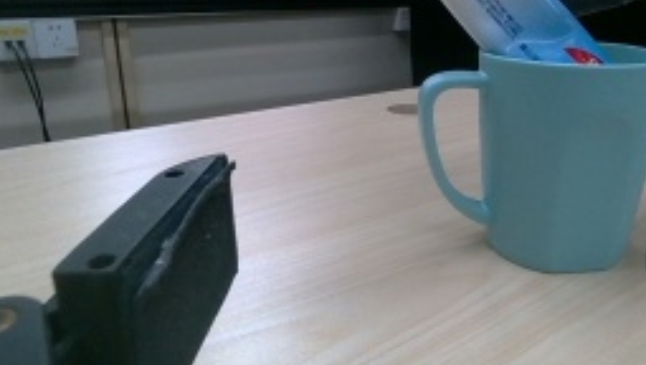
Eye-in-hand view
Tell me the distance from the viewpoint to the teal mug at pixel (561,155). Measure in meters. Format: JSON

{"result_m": 0.23}

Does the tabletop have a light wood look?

Yes, it does.

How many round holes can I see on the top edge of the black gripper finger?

There are two round holes on it.

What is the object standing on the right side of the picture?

A teal mug.

